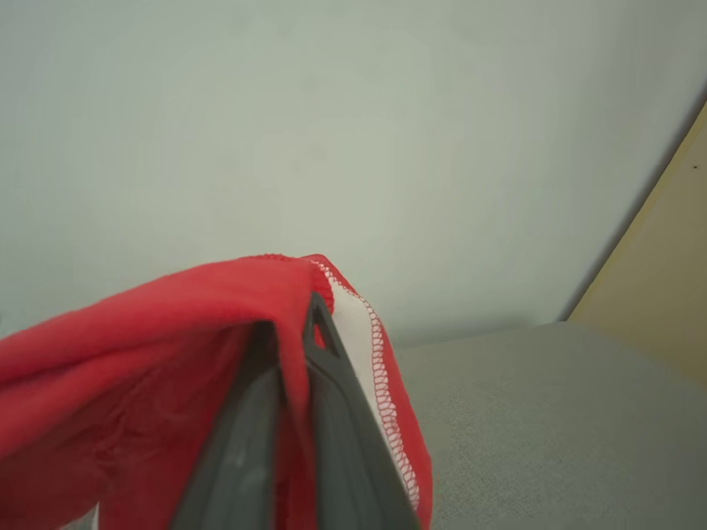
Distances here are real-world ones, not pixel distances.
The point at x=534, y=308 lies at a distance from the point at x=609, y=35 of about 18.8 inches.
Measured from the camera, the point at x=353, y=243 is 18.7 inches away.
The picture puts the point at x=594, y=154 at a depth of 23.8 inches.
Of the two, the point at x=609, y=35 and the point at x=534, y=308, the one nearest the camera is the point at x=609, y=35.
